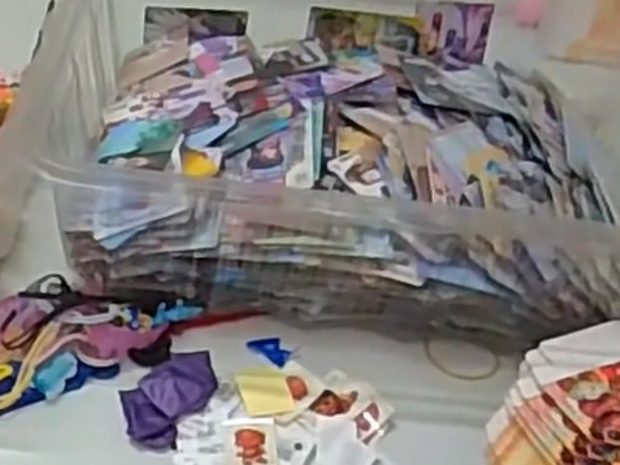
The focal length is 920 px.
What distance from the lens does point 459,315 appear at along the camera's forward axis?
2.038 ft

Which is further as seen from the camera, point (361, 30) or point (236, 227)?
point (361, 30)

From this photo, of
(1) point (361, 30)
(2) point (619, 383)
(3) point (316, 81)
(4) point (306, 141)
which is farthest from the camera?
(1) point (361, 30)

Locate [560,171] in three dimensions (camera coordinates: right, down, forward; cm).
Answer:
(16.3, -4.1, 65.4)

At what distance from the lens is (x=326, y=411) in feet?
1.839

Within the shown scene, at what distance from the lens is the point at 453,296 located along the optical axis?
58.8cm

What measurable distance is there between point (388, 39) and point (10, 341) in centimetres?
41.9

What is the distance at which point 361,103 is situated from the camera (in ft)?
2.255

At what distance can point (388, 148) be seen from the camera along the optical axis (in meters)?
0.630

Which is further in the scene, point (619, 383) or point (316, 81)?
point (316, 81)

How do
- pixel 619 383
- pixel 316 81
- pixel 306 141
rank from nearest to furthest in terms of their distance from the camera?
pixel 619 383
pixel 306 141
pixel 316 81

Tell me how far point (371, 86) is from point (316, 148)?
12.2 centimetres

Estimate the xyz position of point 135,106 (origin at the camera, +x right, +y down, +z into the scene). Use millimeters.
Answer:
(-126, -92, 659)

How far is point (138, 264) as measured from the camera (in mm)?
572

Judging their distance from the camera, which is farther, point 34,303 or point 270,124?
point 270,124

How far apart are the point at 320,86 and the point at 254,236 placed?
186 millimetres

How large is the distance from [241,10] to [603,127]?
30.0 cm

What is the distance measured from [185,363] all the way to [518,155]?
28.2 centimetres

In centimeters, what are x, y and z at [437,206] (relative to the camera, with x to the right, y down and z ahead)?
(7.7, -1.6, 59.7)

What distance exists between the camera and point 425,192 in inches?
23.92

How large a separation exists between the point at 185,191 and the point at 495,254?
0.188 meters

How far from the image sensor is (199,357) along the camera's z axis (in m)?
0.572

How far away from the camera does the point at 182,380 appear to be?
552 millimetres
